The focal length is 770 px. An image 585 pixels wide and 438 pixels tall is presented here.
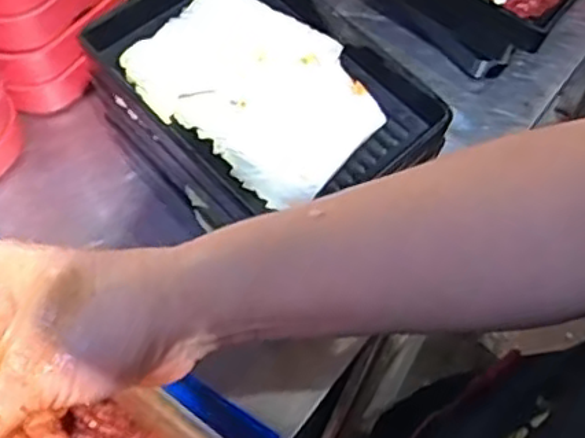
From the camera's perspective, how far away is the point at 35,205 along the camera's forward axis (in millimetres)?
564

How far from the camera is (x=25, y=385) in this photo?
0.947 ft

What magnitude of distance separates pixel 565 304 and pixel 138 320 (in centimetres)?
17.2

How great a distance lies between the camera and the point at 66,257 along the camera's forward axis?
30.3cm

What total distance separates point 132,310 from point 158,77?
19.0 cm

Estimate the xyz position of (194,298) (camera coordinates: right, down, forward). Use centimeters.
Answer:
(-3.7, 2.9, 30.1)

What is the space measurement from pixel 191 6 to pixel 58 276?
0.232 metres

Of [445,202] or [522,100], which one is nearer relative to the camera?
[445,202]

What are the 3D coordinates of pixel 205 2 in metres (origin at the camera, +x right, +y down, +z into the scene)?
(-0.054, -0.135, 0.469)

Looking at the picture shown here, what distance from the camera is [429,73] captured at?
2.001 feet

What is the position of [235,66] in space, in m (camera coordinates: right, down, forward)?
(-0.033, -0.087, 0.437)

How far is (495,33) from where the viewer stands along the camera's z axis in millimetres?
533

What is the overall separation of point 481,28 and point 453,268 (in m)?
0.282

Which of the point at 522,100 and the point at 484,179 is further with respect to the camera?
the point at 522,100

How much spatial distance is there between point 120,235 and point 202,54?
0.168 m

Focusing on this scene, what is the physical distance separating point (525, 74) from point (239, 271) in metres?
0.390

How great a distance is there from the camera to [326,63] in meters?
0.451

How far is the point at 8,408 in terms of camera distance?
291 mm

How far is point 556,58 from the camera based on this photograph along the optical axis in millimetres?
612

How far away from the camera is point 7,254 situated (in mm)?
308
